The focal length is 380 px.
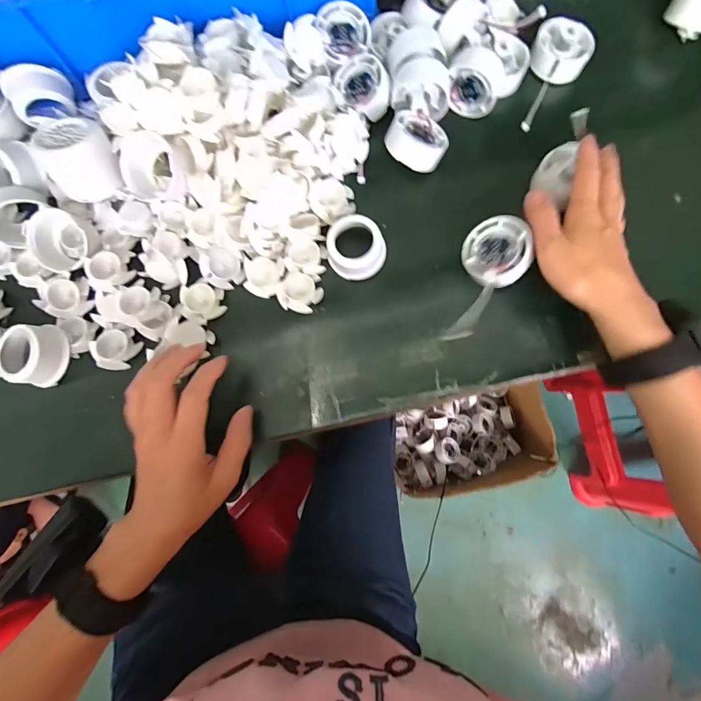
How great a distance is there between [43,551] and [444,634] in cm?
99.1

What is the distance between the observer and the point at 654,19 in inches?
15.67

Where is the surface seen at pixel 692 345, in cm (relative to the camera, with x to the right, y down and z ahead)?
(26.4, -0.4, 29.0)

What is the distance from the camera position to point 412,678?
25.9 centimetres

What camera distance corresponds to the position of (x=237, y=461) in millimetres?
305

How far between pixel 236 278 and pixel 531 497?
3.190ft

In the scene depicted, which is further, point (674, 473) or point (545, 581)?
point (545, 581)

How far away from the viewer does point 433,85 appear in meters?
0.36

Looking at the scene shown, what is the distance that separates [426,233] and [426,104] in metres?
0.12

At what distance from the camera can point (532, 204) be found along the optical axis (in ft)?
1.04

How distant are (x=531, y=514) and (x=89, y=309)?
1061mm

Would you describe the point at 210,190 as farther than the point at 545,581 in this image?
No

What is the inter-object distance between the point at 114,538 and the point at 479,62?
1.639ft

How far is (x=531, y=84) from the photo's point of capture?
391mm

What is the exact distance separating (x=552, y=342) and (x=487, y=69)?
25.9 cm

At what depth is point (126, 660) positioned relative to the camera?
430mm

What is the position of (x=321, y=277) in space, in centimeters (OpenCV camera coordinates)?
(-2.7, -6.9, 36.0)

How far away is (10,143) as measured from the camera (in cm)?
35.6

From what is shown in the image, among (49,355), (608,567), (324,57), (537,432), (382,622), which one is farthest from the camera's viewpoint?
(608,567)

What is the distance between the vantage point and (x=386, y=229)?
373mm

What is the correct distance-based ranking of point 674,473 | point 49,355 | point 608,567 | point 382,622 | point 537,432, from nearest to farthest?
point 674,473
point 49,355
point 382,622
point 537,432
point 608,567

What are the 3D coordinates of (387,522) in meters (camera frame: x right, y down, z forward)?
(0.054, 0.249, 0.557)

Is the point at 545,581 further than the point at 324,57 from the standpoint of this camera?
Yes
